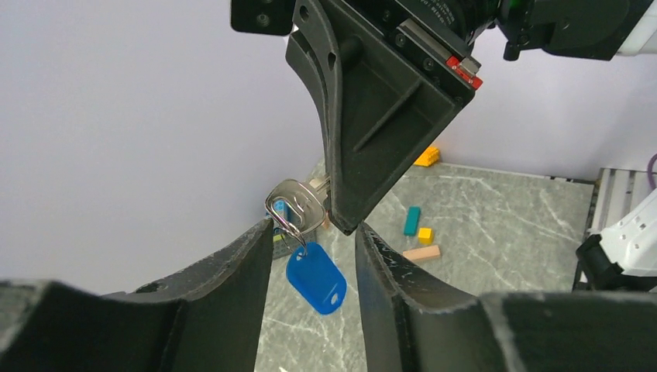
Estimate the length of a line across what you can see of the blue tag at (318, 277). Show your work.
Real size ~ 2.0 cm
Opposite edges: (300, 292), (334, 265)
Size in the image = sqrt((334 - 300)**2 + (292 - 265)**2) = 43 px
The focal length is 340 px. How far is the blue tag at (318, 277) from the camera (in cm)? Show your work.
Distance = focal length * real size / size in the image = 340 * 2.0 / 43 = 15.8 cm
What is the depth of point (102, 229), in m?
0.631
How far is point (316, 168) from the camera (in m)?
1.049
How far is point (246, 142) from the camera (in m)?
0.848
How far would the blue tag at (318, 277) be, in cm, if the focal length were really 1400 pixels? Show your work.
Distance = focal length * real size / size in the image = 1400 * 2.0 / 43 = 65.1 cm
